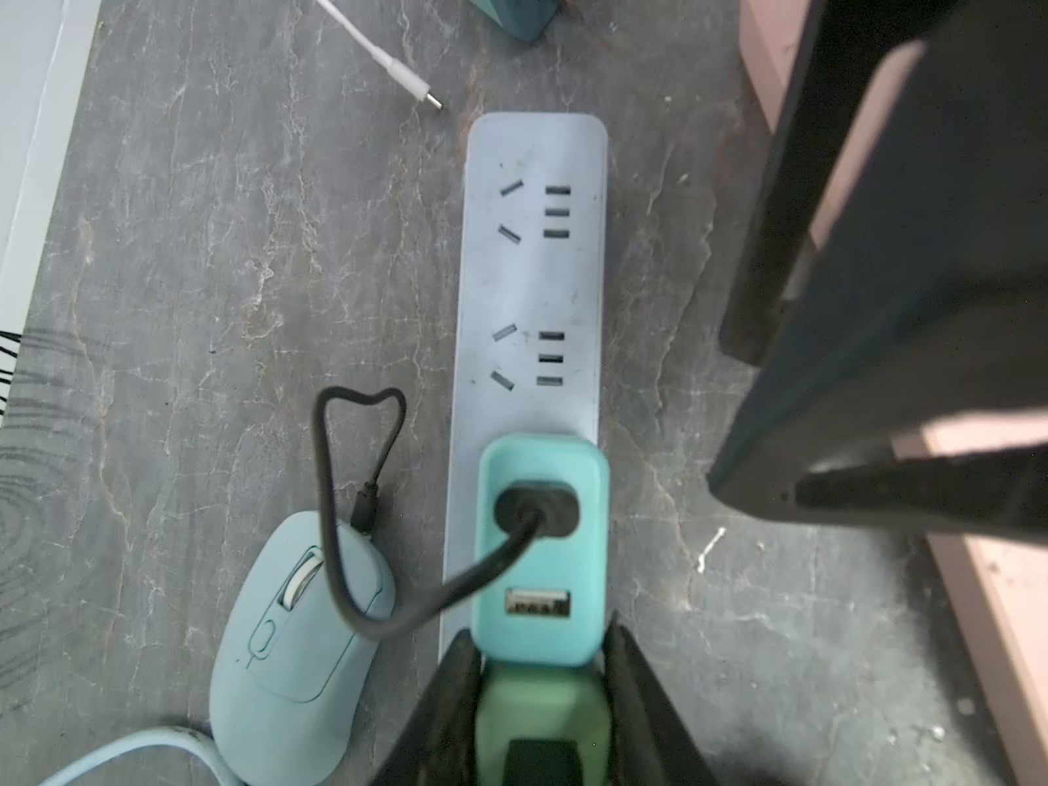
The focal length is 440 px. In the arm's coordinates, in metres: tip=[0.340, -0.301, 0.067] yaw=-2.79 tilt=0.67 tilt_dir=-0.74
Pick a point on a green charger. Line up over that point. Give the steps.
Green charger: pixel (541, 708)
Where the gripper would land: (541, 645)
Offset right in the image ~ 0.009 m
Offset up in the image ~ 0.001 m
Image right, in the arm's axes = (cos(yaw), sin(yaw)) = (cos(-2.79), sin(-2.79)) = (-0.939, -0.344)
Image up, in the arm's axes = (-sin(yaw), cos(yaw)) = (0.344, -0.939)
Move = offset right * image right + offset up * image up = 0.009 * (-0.939, -0.344) + 0.001 * (0.344, -0.939) = (-0.008, -0.004) m
New position = tip + move = (0.340, -0.301) + (-0.008, -0.004) = (0.332, -0.305) m
Distance to move = sqrt((-0.008)**2 + (-0.004)**2) = 0.009 m
Lined up already (within 0.02 m)? 0.009 < 0.02, so yes
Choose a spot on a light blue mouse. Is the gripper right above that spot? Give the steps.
Light blue mouse: pixel (296, 653)
Where the gripper would land: (541, 645)
Offset right in the image ~ -0.105 m
Offset up in the image ~ -0.027 m
Image right, in the arm's axes = (cos(yaw), sin(yaw)) = (cos(-2.79), sin(-2.79)) = (-0.939, -0.344)
Image up, in the arm's axes = (-sin(yaw), cos(yaw)) = (0.344, -0.939)
Move = offset right * image right + offset up * image up = -0.105 * (-0.939, -0.344) + (-0.027) * (0.344, -0.939) = (0.089, 0.061) m
New position = tip + move = (0.340, -0.301) + (0.089, 0.061) = (0.429, -0.240) m
Distance to move = sqrt(0.089**2 + 0.061**2) = 0.108 m
Lined up (within 0.02 m)? 0.108 >= 0.02, so no
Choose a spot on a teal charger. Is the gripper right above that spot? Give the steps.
Teal charger: pixel (539, 544)
Where the gripper would land: (541, 645)
Offset right in the image ~ 0.008 m
Offset up in the image ~ 0.025 m
Image right, in the arm's axes = (cos(yaw), sin(yaw)) = (cos(-2.79), sin(-2.79)) = (-0.939, -0.344)
Image up, in the arm's axes = (-sin(yaw), cos(yaw)) = (0.344, -0.939)
Move = offset right * image right + offset up * image up = 0.008 * (-0.939, -0.344) + 0.025 * (0.344, -0.939) = (0.001, -0.026) m
New position = tip + move = (0.340, -0.301) + (0.001, -0.026) = (0.341, -0.327) m
Distance to move = sqrt(0.001**2 + (-0.026)**2) = 0.026 m
Lined up (within 0.02 m)? 0.026 >= 0.02, so no
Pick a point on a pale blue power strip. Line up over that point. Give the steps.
Pale blue power strip: pixel (532, 271)
Where the gripper would land: (541, 645)
Offset right in the image ~ -0.010 m
Offset up in the image ~ 0.087 m
Image right, in the arm's axes = (cos(yaw), sin(yaw)) = (cos(-2.79), sin(-2.79)) = (-0.939, -0.344)
Image up, in the arm's axes = (-sin(yaw), cos(yaw)) = (0.344, -0.939)
Move = offset right * image right + offset up * image up = -0.010 * (-0.939, -0.344) + 0.087 * (0.344, -0.939) = (0.039, -0.078) m
New position = tip + move = (0.340, -0.301) + (0.039, -0.078) = (0.379, -0.379) m
Distance to move = sqrt(0.039**2 + (-0.078)**2) = 0.087 m
Lined up already (within 0.02 m)? 0.087 >= 0.02, so no
